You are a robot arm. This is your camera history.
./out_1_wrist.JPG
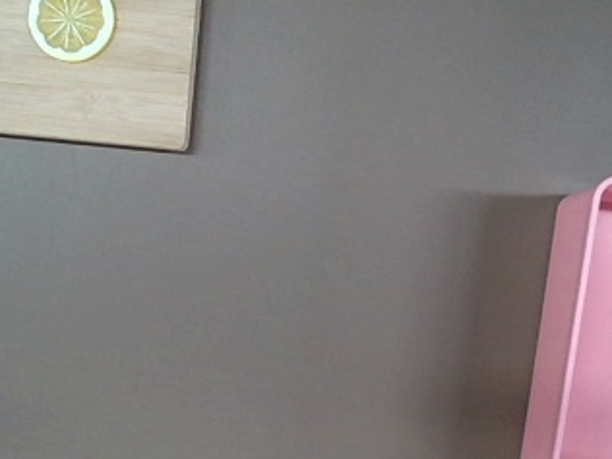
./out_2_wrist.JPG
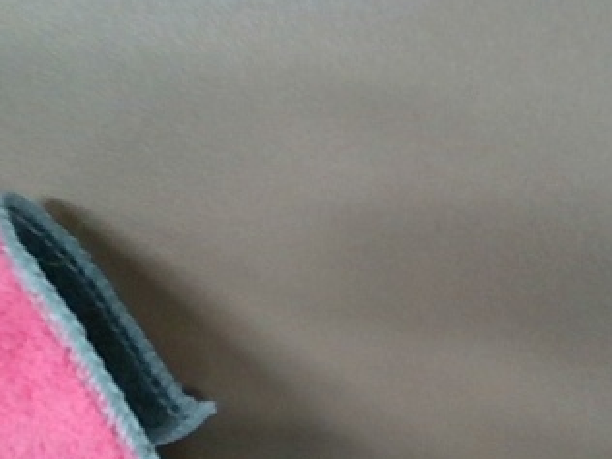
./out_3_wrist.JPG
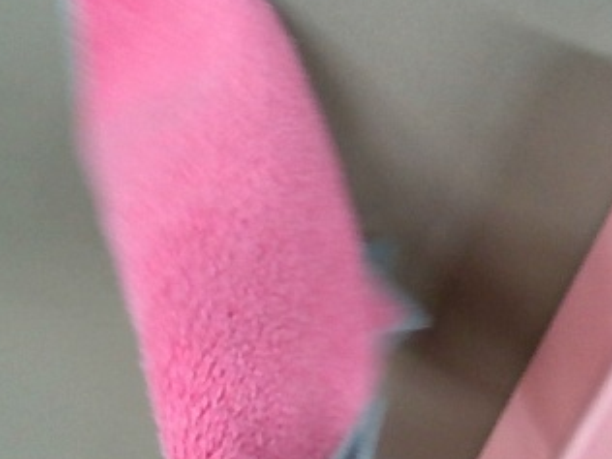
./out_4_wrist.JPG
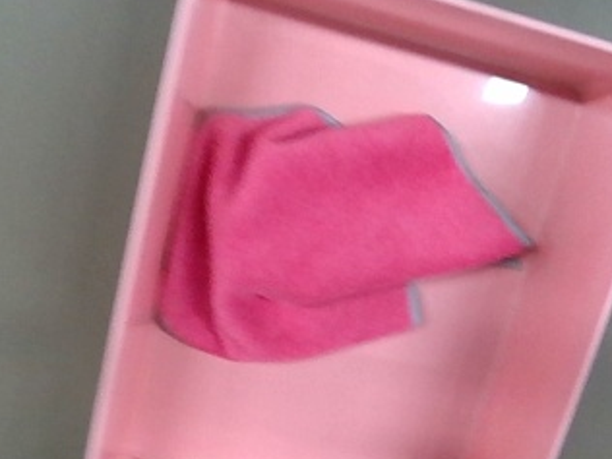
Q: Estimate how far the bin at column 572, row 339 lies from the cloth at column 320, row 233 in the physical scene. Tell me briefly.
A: About 6.0 inches.
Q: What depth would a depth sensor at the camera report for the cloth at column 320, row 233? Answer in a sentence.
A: I'd say 17.3 inches.
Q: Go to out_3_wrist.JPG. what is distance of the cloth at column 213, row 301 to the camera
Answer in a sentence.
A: The cloth at column 213, row 301 sits about 6.6 inches away.
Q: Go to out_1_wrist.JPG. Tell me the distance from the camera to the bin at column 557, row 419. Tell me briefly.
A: 18.0 inches or so.
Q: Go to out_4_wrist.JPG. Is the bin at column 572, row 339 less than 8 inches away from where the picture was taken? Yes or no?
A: No.
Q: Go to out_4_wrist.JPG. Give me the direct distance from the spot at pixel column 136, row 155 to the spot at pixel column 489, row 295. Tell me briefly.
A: Straight line: 9.3 inches.
